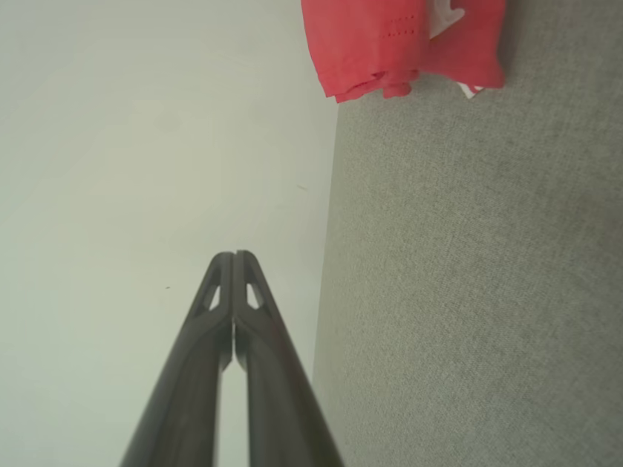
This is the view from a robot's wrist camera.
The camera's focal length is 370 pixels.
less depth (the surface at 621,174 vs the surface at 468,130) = The surface at 621,174
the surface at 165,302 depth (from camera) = 60.5 cm
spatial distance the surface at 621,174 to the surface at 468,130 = 8.5 cm
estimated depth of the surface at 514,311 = 18.3 cm
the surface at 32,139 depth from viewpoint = 47.7 cm
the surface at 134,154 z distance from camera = 52.0 cm
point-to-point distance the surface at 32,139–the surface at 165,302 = 32.7 cm
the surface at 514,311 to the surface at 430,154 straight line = 11.2 cm
